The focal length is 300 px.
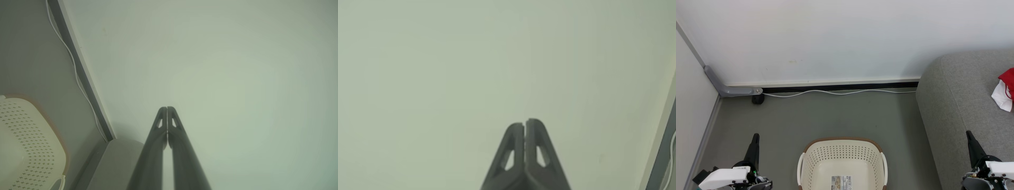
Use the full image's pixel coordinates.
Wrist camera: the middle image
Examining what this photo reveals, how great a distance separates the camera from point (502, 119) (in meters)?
0.751

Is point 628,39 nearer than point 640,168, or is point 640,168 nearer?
point 628,39

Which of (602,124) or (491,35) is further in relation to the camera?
(602,124)

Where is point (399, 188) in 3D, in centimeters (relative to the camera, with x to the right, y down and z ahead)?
(-30.0, 26.0, 82.8)

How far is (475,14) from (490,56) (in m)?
0.097

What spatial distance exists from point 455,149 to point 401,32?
32.2 centimetres

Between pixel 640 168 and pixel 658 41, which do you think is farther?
pixel 640 168

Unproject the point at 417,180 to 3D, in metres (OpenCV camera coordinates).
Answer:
(-0.247, 0.236, 0.818)

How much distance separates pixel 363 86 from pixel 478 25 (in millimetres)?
299

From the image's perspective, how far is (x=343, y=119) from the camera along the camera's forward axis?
725mm

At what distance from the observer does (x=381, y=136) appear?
75.1cm

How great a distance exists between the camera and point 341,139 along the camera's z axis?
749mm

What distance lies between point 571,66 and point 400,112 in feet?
1.406

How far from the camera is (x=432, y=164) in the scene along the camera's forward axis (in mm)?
797

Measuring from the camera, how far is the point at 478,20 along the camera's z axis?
0.645m

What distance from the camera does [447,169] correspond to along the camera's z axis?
0.810 metres

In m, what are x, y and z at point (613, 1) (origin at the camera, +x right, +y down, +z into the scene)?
(0.232, -0.207, 0.649)

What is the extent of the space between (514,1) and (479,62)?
154mm

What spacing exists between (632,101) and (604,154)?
17.4 centimetres

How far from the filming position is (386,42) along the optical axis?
0.650 m

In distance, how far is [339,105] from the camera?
707 millimetres
